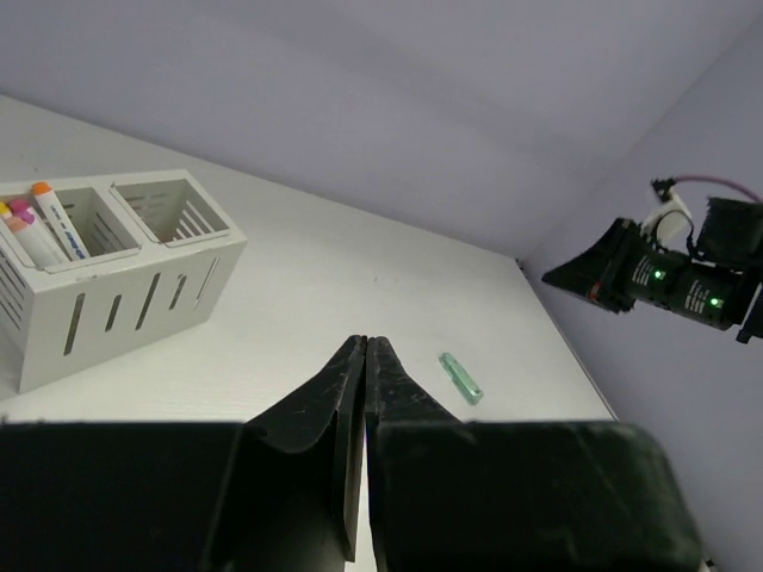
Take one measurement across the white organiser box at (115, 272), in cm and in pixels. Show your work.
Real size ≈ 15.9 cm
Endpoints: (79, 179), (144, 345)
Size in the image = √((144 - 79)² + (345 - 179)²) = 178 px
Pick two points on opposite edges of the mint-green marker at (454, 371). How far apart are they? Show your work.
Real size ≈ 8.4 cm
Endpoints: (441, 354), (478, 401)
Size in the image = √((478 - 441)² + (401 - 354)²) = 60 px
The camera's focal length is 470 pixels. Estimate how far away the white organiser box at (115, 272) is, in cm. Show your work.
Distance from the camera = focal length · real size / size in the image = 470 · 15.9 / 178 = 42.0 cm
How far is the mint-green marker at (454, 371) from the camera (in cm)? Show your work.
Distance from the camera = focal length · real size / size in the image = 470 · 8.4 / 60 = 65.8 cm
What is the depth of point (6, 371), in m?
0.38
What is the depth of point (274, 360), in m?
0.53
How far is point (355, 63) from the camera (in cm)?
70.0
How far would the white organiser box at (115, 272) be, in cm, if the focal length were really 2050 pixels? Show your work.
Distance from the camera = focal length · real size / size in the image = 2050 · 15.9 / 178 = 183.1 cm
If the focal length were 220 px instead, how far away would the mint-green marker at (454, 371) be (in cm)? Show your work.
Distance from the camera = focal length · real size / size in the image = 220 · 8.4 / 60 = 30.8 cm
